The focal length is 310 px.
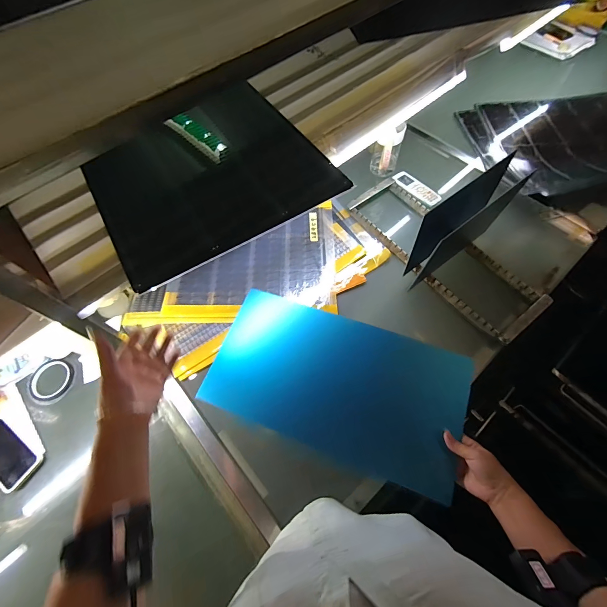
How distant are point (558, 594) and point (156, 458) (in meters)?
0.662

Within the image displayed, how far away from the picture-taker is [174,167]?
55.1 cm

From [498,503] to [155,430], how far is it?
643 millimetres

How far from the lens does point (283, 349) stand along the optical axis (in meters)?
0.674

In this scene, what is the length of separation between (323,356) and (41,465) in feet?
2.049

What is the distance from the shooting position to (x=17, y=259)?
456 mm

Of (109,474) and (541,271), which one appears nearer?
(109,474)

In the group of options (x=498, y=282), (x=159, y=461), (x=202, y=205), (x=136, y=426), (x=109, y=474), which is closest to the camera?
(x=109, y=474)

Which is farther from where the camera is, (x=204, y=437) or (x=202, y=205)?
(x=204, y=437)

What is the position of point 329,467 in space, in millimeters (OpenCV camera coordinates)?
(52, 330, 618)

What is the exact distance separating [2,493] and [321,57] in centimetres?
113.8

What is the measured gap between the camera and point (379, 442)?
61.8 centimetres

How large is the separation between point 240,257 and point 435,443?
0.624 metres

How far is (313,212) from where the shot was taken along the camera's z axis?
900mm

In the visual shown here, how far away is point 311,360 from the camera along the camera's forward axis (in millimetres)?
672

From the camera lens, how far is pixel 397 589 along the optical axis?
0.216 m

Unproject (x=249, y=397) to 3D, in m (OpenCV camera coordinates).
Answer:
(-0.115, 0.199, 0.655)

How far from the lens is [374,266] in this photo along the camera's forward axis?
818 millimetres

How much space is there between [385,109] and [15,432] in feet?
3.436

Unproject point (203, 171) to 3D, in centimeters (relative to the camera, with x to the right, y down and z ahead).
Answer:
(-18.2, -23.9, 55.7)

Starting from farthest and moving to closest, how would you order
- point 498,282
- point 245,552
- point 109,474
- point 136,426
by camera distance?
point 498,282, point 245,552, point 136,426, point 109,474

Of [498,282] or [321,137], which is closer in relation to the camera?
[321,137]

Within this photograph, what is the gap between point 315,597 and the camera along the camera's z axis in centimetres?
21.6
